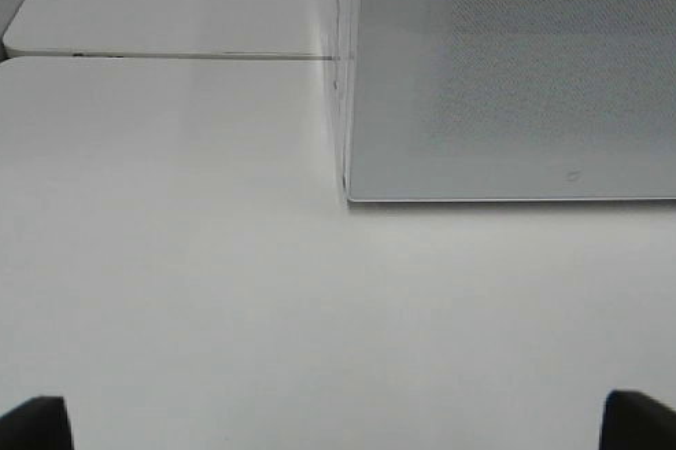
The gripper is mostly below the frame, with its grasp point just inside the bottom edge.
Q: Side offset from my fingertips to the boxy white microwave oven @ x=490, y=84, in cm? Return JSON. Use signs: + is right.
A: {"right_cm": 11}
